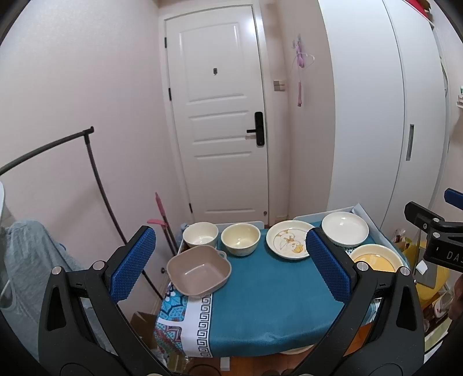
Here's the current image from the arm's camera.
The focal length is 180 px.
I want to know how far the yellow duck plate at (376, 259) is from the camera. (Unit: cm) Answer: 40 centimeters
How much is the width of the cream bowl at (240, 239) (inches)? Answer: 5 inches
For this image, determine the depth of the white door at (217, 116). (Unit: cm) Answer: 132 centimeters
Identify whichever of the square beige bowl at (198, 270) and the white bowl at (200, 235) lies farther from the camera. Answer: the white bowl
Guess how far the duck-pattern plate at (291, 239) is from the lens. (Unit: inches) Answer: 23 inches
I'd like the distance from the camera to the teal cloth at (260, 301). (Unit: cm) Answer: 39 centimeters
